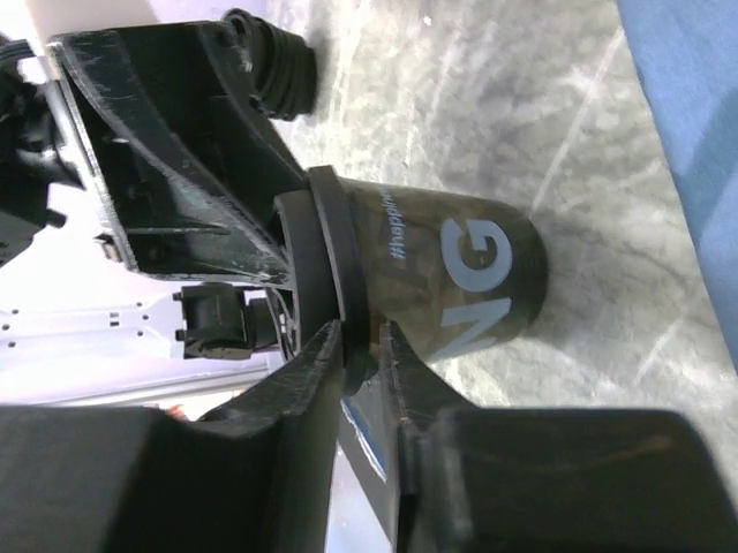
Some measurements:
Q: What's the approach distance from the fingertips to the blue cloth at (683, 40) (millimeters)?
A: 46 millimeters.
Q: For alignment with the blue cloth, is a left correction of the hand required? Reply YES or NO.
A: NO.
